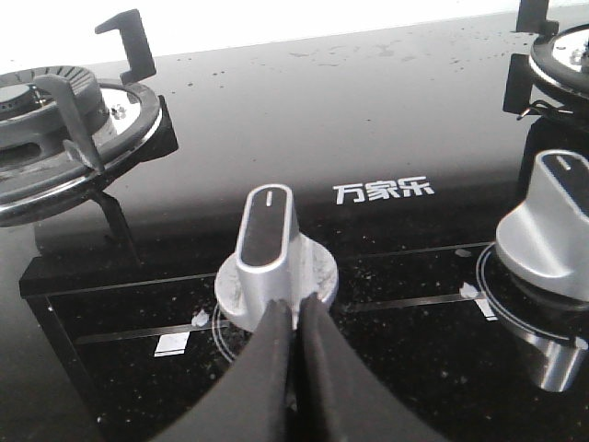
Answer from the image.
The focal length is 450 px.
- camera proximity the silver stove knob @ column 269, row 253 vs the empty burner @ column 55, row 138: silver stove knob
- the surface at column 243, row 317 z distance from camera (mm): 143
- the surface at column 452, row 232 depth value (mm): 195
- depth of the surface at column 391, row 258 (mm): 186
- further back: the surface at column 346, row 266 or the surface at column 384, row 13: surface at column 384, row 13
- foreground pick, the surface at column 247, row 349 vs the surface at column 241, row 318: surface at column 247, row 349
